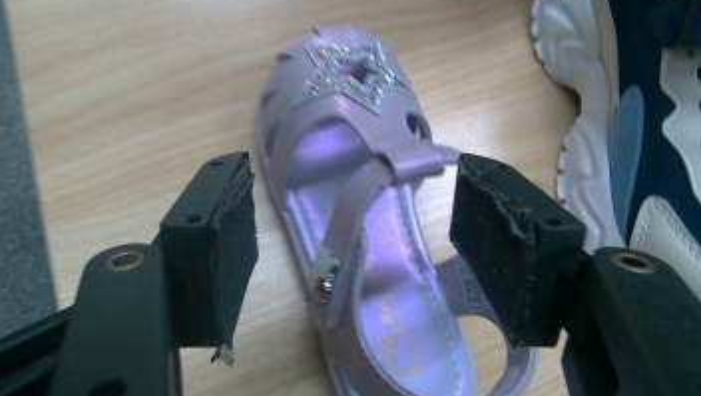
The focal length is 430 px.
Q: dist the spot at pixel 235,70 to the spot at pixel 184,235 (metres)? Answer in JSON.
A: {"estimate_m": 0.165}
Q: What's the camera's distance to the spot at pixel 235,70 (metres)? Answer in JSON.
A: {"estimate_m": 0.220}
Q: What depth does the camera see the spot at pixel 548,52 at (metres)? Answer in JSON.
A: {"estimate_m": 0.259}
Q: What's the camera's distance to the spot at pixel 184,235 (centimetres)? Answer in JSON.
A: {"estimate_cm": 7.5}
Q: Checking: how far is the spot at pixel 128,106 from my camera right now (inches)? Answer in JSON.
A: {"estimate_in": 7.8}
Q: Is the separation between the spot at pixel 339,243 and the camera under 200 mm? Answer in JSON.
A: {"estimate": true}
